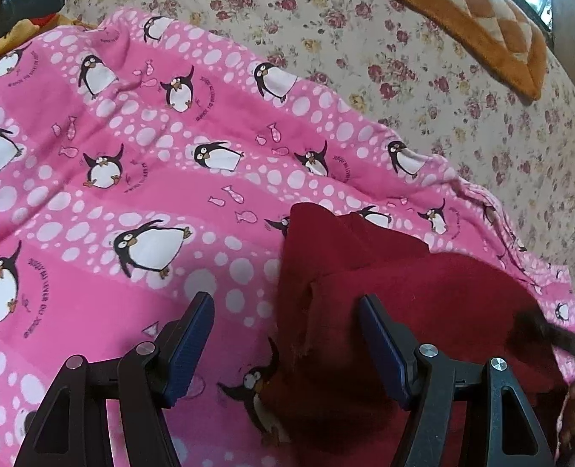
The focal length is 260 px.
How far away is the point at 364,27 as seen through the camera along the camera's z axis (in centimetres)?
27.1

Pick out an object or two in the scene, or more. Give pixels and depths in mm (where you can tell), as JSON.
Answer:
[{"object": "dark red garment", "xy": [416, 297]}, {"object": "orange checked cushion", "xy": [479, 12]}, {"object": "floral bedsheet", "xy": [416, 63], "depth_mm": 280}, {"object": "pink penguin blanket", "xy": [118, 148], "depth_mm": 206}]

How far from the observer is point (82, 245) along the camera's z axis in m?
0.138

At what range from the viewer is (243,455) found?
90mm

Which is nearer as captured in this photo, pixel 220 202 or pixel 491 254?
pixel 220 202

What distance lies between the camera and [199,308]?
100 millimetres

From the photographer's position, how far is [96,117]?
18.9cm

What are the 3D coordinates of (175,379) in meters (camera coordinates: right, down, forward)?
(-0.034, 0.045, 0.066)

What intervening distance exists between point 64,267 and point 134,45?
29.5 cm

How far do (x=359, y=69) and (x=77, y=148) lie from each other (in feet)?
1.127

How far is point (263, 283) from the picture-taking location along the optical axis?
0.167m

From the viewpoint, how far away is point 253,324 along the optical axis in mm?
144

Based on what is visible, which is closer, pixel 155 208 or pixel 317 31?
pixel 155 208

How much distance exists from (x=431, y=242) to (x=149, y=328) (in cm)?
32.3

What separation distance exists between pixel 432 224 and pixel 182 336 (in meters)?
0.343

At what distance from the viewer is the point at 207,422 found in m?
0.097

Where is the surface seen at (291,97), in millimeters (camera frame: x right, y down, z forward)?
(5, -156, 271)

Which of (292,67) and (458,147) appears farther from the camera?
(458,147)
